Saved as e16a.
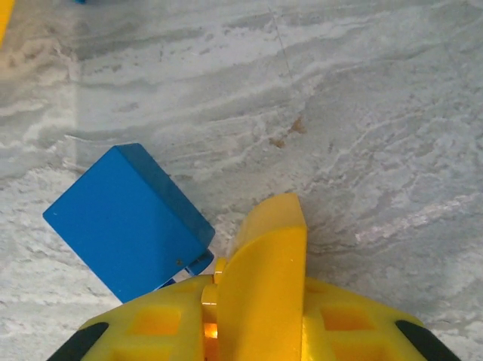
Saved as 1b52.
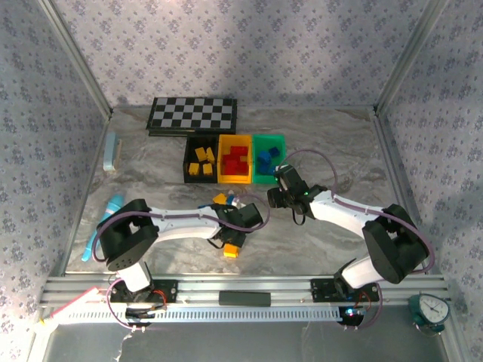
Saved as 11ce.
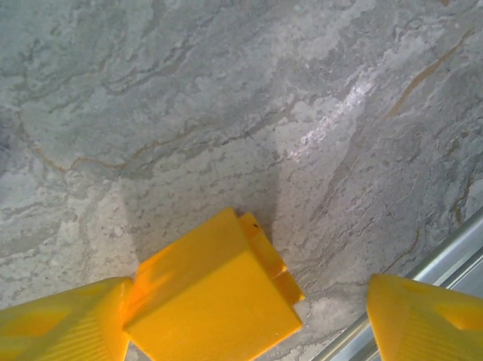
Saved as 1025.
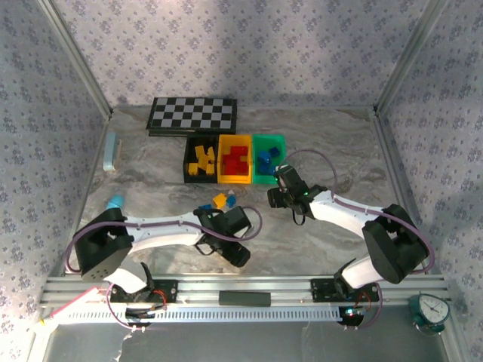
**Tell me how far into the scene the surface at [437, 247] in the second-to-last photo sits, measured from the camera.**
Its depth is about 12.5 centimetres.

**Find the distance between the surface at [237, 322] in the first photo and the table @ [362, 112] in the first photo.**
I'd say 6.6 centimetres.

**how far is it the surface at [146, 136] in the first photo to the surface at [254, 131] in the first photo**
I get 3.4 centimetres.

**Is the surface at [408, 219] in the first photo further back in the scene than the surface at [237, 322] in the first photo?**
Yes.

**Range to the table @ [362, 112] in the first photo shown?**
Roughly 8.6 centimetres.

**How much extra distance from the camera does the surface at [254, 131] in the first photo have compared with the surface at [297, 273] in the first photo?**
Something like 2.7 centimetres.

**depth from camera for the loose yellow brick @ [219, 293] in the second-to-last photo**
That's 7.5 centimetres.

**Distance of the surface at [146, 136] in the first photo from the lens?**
It's roughly 9.3 centimetres from the lens.

